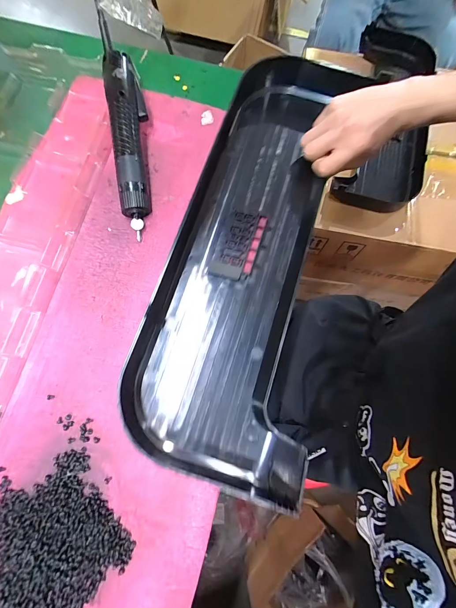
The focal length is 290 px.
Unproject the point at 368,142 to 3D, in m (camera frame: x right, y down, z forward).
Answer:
(0.155, -0.178, 0.317)

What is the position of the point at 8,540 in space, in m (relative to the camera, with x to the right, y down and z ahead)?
(-0.199, 0.214, 0.260)

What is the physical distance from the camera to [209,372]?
306mm

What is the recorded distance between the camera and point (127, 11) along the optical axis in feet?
1.107

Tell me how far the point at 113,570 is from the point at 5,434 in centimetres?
16.6

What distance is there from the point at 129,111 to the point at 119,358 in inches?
11.33

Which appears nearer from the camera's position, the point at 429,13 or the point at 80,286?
the point at 80,286

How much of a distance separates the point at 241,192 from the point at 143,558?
39.4cm

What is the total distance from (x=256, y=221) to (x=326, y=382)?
26.0cm

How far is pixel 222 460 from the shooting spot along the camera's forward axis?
0.928 feet

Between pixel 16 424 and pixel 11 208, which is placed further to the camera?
pixel 11 208

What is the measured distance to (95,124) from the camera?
375 mm

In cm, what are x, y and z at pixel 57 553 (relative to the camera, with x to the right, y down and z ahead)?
(-15.2, 22.1, 25.5)

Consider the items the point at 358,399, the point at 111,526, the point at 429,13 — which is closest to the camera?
the point at 111,526

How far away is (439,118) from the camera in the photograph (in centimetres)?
33.0

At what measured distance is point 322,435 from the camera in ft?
1.386

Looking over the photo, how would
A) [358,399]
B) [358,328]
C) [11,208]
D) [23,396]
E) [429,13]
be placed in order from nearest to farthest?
[23,396] → [11,208] → [358,399] → [358,328] → [429,13]

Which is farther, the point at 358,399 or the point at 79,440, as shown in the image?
the point at 358,399

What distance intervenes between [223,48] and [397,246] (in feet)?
4.467

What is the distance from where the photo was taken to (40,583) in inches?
9.85

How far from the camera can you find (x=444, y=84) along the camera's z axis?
1.033 feet

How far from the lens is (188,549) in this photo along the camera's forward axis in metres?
0.270

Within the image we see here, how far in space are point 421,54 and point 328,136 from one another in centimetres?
65.4
